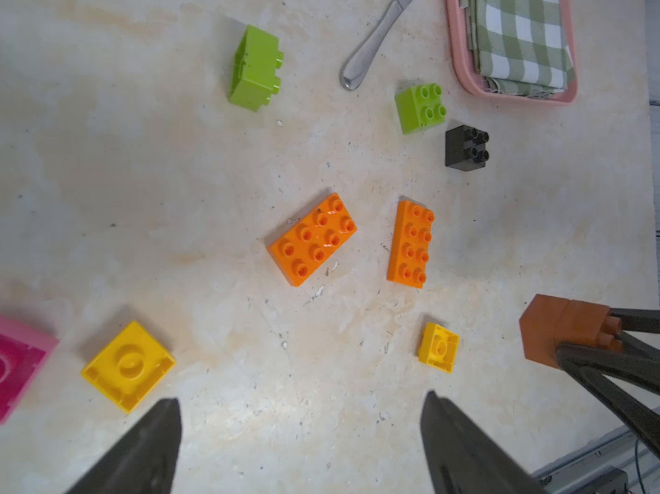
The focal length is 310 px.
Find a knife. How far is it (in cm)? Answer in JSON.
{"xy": [354, 71], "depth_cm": 24.7}
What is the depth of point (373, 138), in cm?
25.6
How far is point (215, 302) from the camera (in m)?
0.19
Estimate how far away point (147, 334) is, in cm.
16.4
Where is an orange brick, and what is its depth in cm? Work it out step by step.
Pixel: (301, 250)
Edges: (280, 268), (348, 212)
Size in the image = √((348 - 280)² + (268 - 212)²) = 88 px
True size ≈ 6.3 cm
Distance from the camera = focal length × true size / size in the image = 310 × 6.3 / 88 = 22.2 cm
